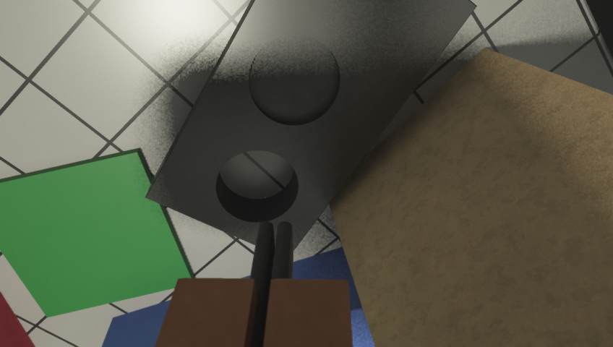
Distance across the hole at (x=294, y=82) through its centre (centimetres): 3.6 centimeters
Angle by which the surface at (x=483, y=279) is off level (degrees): 90 deg
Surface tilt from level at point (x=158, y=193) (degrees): 0 deg
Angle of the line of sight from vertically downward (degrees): 28 deg
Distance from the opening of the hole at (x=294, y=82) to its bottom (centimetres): 0.5 centimeters
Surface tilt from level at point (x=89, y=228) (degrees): 0 deg
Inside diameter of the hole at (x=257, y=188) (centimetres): 3.6 centimeters
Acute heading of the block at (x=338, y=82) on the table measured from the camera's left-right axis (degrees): 57 deg
